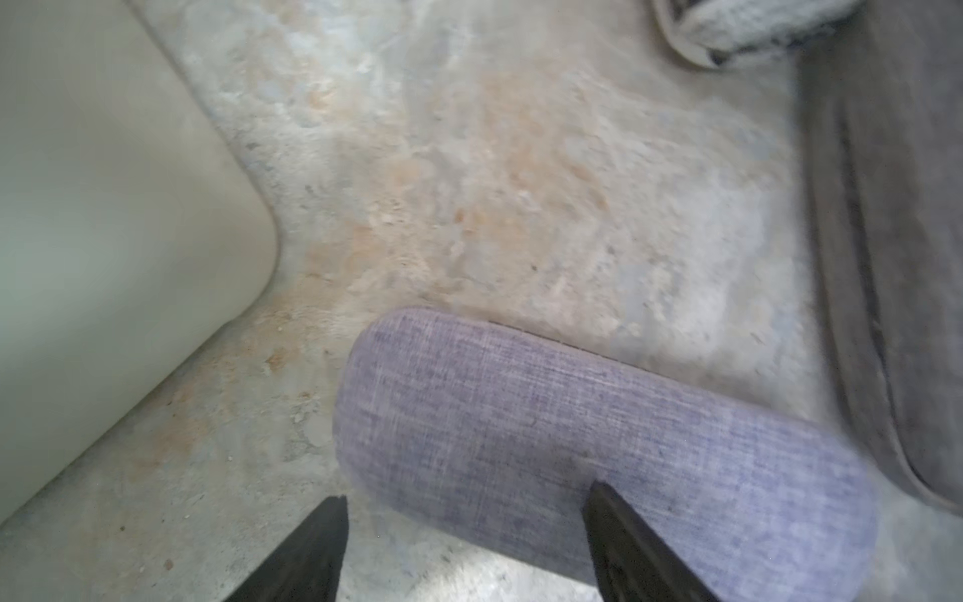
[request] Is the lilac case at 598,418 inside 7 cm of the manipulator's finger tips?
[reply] Yes
